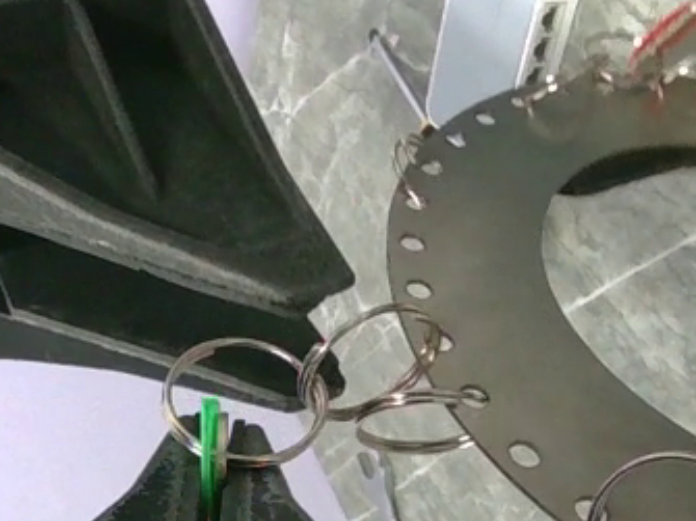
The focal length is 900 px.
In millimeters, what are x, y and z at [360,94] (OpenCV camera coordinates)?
(7, -111, 618)

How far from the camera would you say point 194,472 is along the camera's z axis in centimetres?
10.9

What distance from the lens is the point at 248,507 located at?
9.6cm

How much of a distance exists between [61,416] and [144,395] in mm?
79

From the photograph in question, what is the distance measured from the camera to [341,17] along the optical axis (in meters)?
0.624

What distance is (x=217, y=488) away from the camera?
104 mm

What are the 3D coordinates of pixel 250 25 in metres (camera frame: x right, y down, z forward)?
(-0.090, -0.211, 0.820)

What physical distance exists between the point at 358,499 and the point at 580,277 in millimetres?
351

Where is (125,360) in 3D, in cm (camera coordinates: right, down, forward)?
(-4.4, 2.0, 17.3)

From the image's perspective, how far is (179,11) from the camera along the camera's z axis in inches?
6.97

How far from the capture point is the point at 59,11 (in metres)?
0.170

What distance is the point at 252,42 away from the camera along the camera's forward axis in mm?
830

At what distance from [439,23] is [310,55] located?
16.9cm

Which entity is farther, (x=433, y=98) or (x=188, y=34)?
(x=433, y=98)

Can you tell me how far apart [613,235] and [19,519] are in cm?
52.0

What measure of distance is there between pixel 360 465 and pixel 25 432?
11.52 inches

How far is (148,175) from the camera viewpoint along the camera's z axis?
0.506 ft

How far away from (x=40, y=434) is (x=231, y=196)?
2.196 ft

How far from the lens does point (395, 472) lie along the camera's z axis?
0.666m
